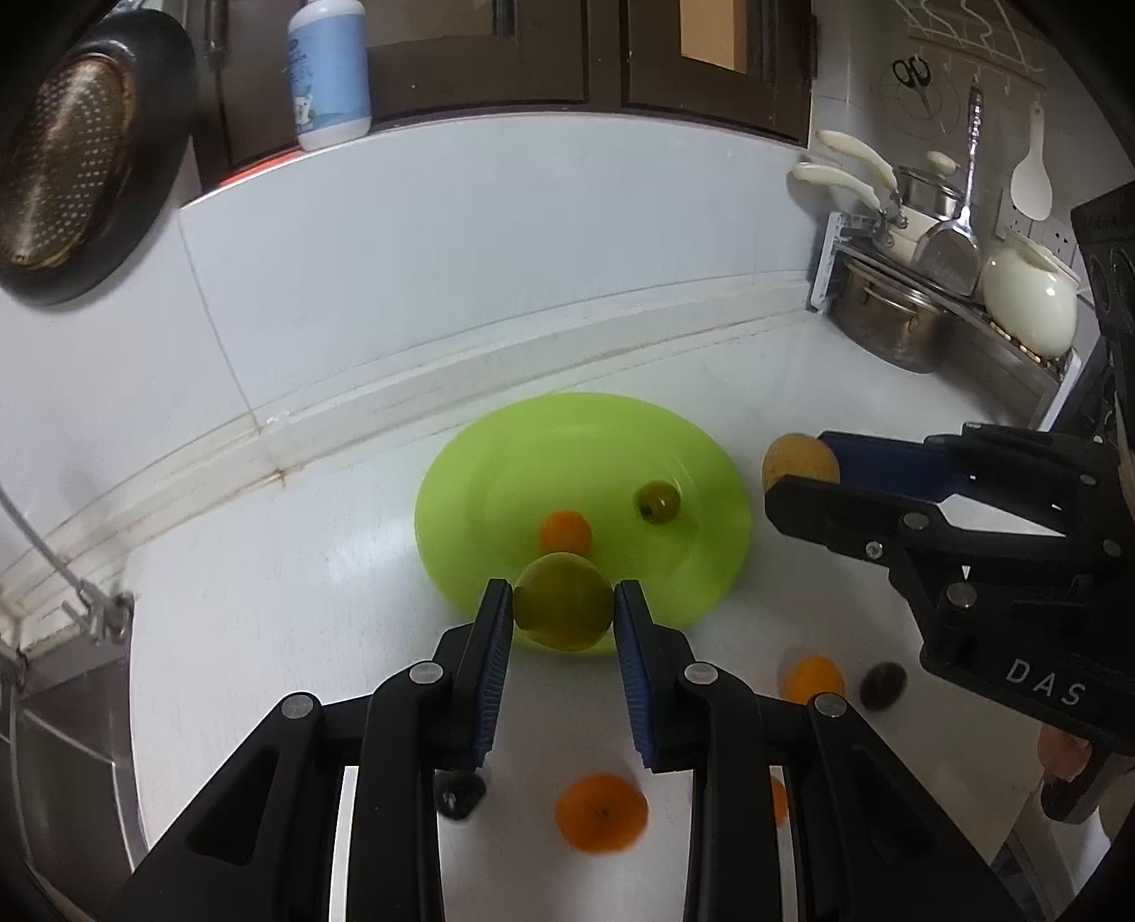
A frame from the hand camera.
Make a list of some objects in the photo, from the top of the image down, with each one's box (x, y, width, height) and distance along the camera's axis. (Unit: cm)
stainless steel pot: [831, 258, 118, 115], 41.5 cm
green plate: [415, 393, 336, 235], 29.0 cm
black round fruit: [859, 662, 48, 49], 17.0 cm
black round fruit: [433, 771, 54, 50], 15.2 cm

